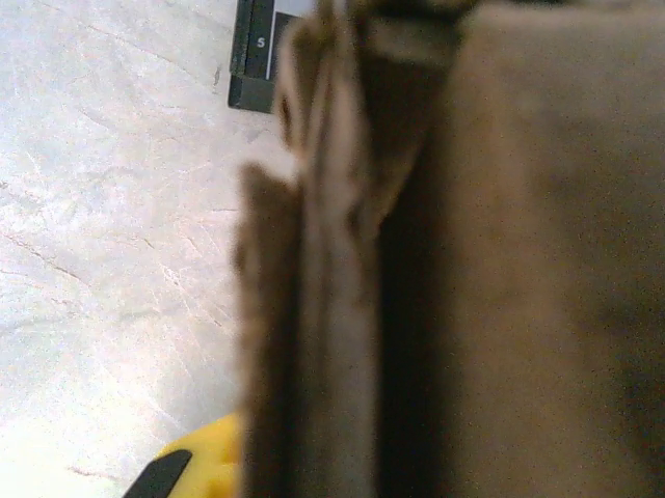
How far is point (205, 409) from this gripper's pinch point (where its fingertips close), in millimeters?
161

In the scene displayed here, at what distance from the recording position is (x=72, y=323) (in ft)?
0.703

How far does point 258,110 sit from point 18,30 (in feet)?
0.441

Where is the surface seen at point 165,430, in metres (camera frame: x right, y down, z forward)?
(-0.088, 0.098, 0.221)

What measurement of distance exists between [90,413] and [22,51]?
19.9 cm

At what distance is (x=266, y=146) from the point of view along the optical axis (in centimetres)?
25.1

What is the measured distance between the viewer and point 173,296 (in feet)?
0.750

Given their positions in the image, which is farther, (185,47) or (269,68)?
(185,47)

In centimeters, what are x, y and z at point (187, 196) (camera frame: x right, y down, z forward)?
(-8.1, -3.1, 23.6)

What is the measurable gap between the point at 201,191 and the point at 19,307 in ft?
0.364

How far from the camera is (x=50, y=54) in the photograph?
22.4cm

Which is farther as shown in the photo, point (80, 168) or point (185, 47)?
point (185, 47)

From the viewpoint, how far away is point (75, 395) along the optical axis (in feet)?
0.693

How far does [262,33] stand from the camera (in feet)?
0.702

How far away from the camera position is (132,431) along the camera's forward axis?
0.711ft

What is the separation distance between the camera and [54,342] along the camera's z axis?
211mm

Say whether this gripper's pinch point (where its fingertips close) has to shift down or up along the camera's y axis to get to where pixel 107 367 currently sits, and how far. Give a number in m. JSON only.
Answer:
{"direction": "down", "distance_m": 0.028}

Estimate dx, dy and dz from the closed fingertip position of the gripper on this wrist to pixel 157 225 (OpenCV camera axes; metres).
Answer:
(-0.096, -0.049, 0.137)

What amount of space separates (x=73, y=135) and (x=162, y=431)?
170mm

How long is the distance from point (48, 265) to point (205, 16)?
17.2 centimetres

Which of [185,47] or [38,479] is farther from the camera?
[185,47]

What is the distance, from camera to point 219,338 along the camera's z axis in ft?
0.765

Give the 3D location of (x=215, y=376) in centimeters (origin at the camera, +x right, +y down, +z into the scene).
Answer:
(-6.3, 7.1, 23.0)

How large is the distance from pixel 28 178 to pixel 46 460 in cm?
14.6
